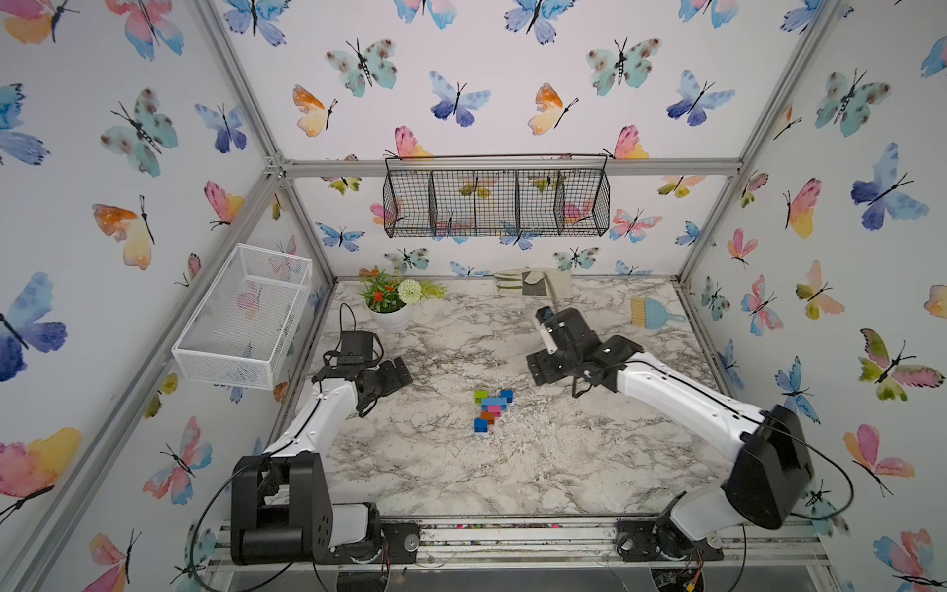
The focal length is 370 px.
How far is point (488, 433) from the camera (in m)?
0.91
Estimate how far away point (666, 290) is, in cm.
121.3
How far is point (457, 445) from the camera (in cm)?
88.7
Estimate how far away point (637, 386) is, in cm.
54.4
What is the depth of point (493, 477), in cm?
84.1
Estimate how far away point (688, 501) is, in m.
0.61
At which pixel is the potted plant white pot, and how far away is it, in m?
(390, 298), 0.993 m
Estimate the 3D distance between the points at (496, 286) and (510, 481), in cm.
60.1
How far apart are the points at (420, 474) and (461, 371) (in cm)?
28.2
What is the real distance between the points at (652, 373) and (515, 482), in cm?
45.4
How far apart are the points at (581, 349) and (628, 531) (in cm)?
42.6
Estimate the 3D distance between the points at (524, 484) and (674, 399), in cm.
45.6
